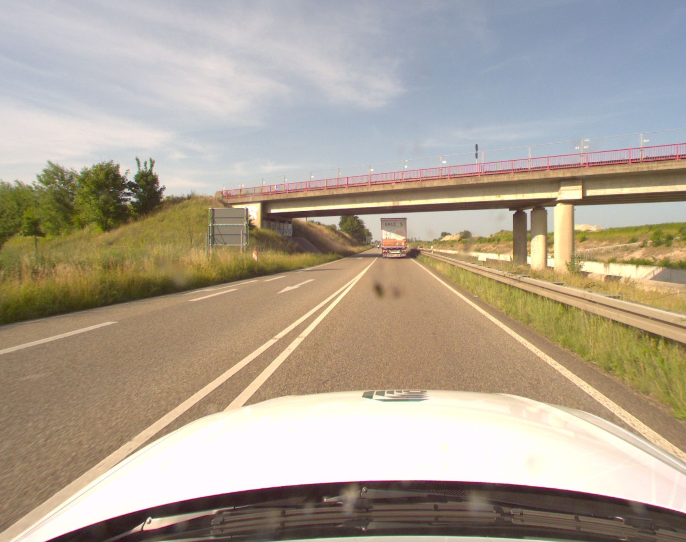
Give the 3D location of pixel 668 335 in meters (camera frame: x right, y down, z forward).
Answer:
(3.62, 0.72, 4.05)

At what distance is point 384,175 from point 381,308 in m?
26.2

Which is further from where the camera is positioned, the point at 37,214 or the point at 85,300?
the point at 37,214

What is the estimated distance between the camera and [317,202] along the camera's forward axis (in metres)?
40.2

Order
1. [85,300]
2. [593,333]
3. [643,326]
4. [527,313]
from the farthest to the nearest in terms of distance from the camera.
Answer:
[85,300] → [527,313] → [593,333] → [643,326]

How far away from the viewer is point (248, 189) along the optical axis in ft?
146

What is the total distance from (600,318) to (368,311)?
4.69m

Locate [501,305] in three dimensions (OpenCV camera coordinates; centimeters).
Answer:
(366, 78, 873)

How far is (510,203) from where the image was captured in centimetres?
3313

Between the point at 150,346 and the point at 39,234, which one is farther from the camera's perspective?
the point at 39,234

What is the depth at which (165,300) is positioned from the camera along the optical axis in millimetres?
12594

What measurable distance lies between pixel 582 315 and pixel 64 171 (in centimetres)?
6010

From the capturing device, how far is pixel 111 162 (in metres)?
43.7

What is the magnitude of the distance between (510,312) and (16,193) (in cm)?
8045

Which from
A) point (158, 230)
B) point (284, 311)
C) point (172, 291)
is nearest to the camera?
point (284, 311)

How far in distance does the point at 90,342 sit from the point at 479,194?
28.4 m

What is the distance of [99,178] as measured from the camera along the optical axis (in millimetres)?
41798

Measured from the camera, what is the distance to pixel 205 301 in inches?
462

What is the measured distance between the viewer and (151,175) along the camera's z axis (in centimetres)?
4512

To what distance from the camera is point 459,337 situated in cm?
632

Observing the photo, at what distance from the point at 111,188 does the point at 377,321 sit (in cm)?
4409

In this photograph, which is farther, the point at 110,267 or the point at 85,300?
the point at 110,267

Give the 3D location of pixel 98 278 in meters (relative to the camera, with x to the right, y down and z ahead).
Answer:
(-6.99, 0.18, 12.49)
